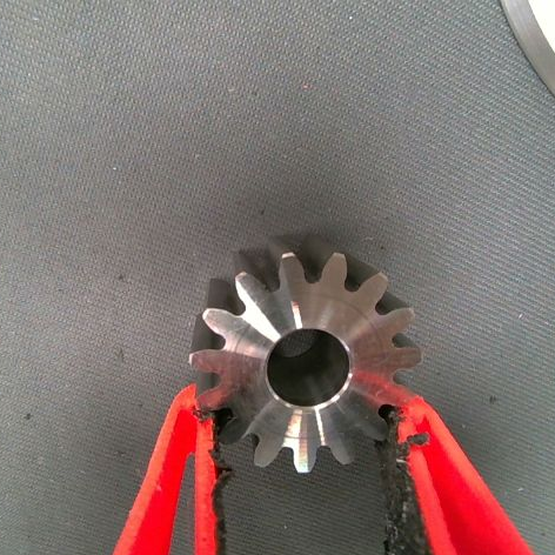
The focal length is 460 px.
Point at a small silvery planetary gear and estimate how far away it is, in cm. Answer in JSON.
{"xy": [307, 361], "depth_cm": 9.0}
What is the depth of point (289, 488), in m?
0.113
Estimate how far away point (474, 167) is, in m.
0.099
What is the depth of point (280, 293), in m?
0.080
